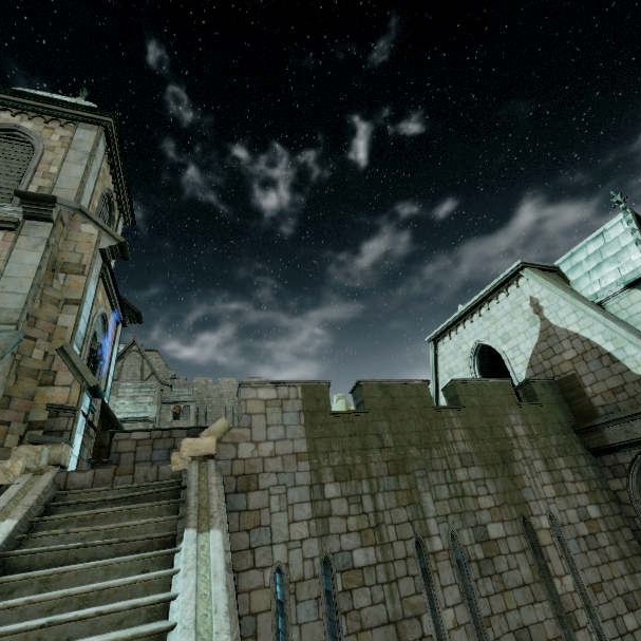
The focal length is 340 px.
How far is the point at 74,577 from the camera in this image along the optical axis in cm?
435

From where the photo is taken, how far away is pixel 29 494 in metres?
5.55

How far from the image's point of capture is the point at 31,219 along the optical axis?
9.32 m

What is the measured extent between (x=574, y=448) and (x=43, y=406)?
14.7 meters

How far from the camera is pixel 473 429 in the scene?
966 centimetres

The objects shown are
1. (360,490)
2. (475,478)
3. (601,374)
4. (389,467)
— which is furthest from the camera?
(601,374)

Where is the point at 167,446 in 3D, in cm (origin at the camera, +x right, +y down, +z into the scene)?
(-457, 377, 1012)

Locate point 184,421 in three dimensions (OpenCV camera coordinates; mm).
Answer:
(-15275, 11449, 38018)

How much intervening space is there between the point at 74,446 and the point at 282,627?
19.3 ft

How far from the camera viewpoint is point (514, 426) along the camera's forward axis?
33.4ft

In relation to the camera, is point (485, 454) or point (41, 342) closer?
point (41, 342)

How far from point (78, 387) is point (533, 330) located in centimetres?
1467

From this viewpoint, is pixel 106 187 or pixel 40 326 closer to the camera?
pixel 40 326

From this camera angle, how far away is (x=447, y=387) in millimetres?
10542

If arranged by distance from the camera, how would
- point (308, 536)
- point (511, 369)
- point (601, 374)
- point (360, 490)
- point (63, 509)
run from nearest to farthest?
1. point (63, 509)
2. point (308, 536)
3. point (360, 490)
4. point (601, 374)
5. point (511, 369)

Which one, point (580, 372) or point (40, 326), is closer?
point (40, 326)

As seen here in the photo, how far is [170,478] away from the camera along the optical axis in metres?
6.75

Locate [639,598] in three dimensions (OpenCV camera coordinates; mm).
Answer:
(8147, 7102, 8558)

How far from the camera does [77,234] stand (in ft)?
34.0

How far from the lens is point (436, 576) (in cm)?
735

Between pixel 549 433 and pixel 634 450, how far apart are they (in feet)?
6.71

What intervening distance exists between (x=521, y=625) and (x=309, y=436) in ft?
20.1

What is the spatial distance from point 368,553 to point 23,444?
25.5 feet
